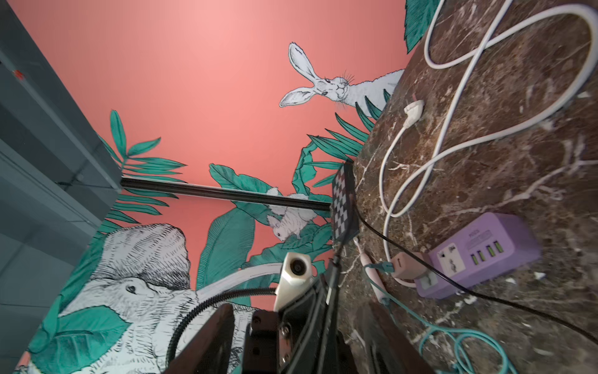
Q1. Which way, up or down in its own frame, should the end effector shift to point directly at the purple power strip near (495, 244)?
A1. down

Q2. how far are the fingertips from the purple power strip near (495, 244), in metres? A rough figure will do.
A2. 0.25

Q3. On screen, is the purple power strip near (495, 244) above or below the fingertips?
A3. above

